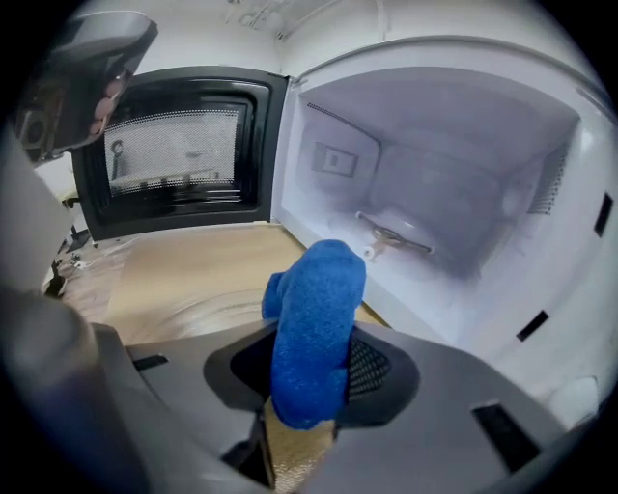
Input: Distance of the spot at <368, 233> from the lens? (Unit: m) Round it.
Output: 0.23
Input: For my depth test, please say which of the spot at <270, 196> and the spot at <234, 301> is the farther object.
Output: spot at <270, 196>
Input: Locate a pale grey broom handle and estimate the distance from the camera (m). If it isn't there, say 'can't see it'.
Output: can't see it
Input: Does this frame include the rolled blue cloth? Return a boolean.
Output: true
